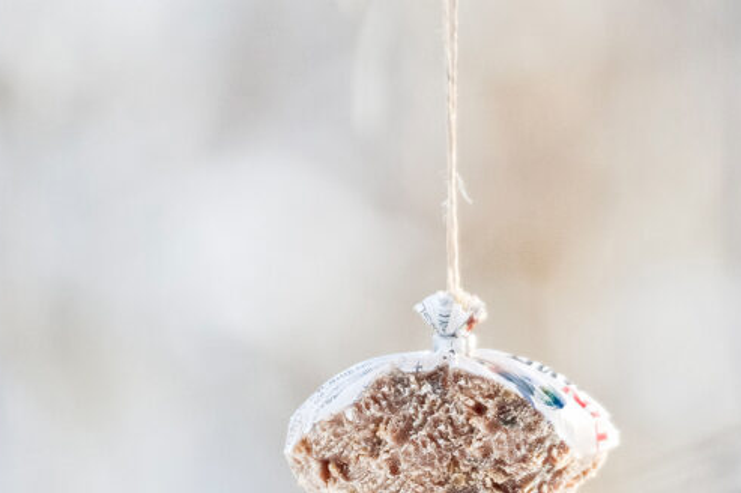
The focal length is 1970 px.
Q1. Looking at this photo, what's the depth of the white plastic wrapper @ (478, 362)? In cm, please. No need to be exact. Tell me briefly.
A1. From the lens, the white plastic wrapper @ (478, 362) is about 65 cm away.

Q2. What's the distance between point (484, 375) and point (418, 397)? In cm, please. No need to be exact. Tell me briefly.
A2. The actual distance between point (484, 375) and point (418, 397) is close to 2 cm.

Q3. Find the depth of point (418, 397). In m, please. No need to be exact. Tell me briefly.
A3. In this image, the depth of point (418, 397) is roughly 0.65 m.

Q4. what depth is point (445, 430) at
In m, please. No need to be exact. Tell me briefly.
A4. Along the camera's viewing axis, point (445, 430) is 0.65 m out.

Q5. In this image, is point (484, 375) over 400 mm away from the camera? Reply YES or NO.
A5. YES.

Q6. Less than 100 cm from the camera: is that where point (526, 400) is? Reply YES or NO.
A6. YES.

